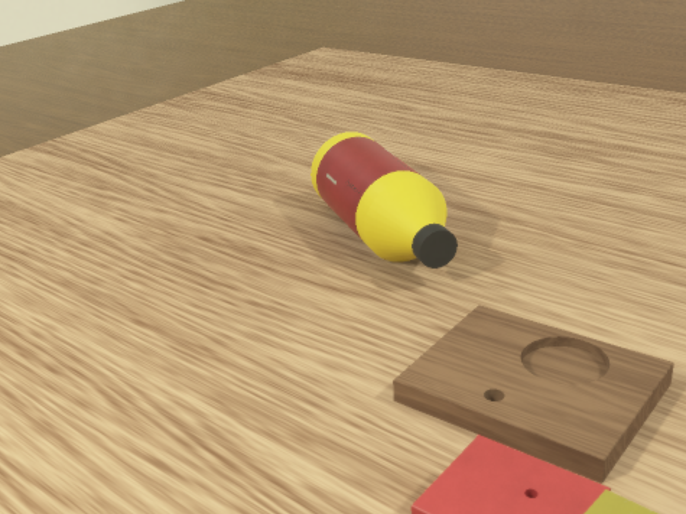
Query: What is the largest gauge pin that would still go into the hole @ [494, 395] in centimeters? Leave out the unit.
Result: 1.2
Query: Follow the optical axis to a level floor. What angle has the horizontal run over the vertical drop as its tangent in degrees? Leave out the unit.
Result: 63
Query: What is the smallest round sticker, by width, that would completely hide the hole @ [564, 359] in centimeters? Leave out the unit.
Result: 5.1
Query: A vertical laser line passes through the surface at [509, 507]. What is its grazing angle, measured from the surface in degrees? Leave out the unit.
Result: 90
